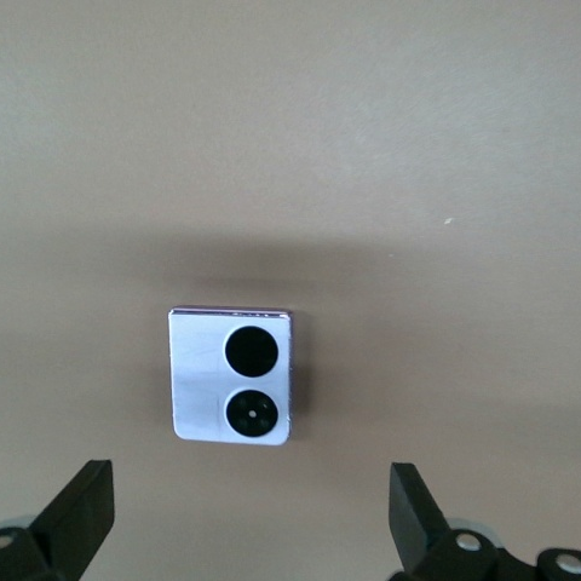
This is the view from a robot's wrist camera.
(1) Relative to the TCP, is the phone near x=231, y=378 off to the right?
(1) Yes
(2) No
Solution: 2
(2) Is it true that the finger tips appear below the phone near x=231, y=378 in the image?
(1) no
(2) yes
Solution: 2
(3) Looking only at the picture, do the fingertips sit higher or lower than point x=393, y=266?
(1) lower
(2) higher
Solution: 1
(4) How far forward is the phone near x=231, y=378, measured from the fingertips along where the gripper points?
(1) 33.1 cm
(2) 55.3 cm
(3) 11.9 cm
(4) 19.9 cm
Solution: 3
